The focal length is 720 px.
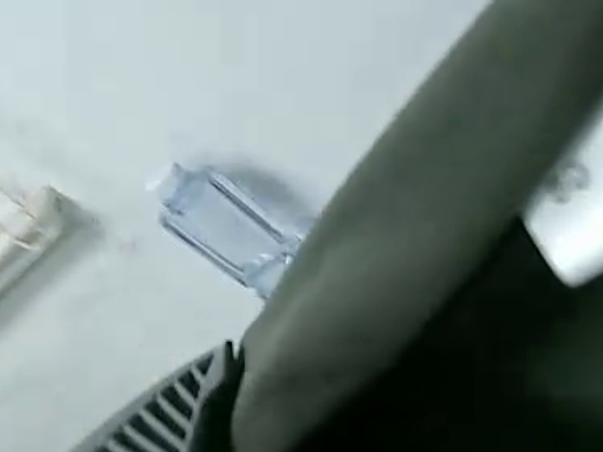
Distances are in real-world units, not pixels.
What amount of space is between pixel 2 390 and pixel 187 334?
0.259 meters

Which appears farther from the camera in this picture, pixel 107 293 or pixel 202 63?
pixel 107 293

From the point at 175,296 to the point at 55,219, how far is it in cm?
14.1

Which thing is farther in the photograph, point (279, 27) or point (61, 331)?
point (61, 331)

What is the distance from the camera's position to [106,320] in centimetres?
77.0

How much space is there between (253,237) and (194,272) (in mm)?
143

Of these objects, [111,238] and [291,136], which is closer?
[291,136]

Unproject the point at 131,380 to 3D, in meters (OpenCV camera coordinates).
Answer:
(-0.197, 0.180, 0.833)

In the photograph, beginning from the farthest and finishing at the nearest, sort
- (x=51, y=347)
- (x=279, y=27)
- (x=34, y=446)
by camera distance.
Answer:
(x=34, y=446) → (x=51, y=347) → (x=279, y=27)

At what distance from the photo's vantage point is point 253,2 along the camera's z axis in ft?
1.790

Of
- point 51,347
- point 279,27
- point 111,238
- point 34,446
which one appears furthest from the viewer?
point 34,446

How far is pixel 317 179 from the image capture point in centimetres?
62.5

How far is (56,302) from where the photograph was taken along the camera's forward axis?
2.496ft

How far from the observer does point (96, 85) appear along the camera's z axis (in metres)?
0.600

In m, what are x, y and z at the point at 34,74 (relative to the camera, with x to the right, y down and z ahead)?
(-0.222, -0.126, 0.603)

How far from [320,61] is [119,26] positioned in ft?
0.524

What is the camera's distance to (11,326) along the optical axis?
787mm

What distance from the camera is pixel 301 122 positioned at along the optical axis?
595 millimetres

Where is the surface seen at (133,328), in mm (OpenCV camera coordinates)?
(-181, 111, 775)

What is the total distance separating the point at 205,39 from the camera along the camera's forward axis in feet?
1.852

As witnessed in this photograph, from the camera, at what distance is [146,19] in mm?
563

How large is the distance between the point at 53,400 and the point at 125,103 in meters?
0.434

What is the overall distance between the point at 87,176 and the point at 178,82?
0.136 m
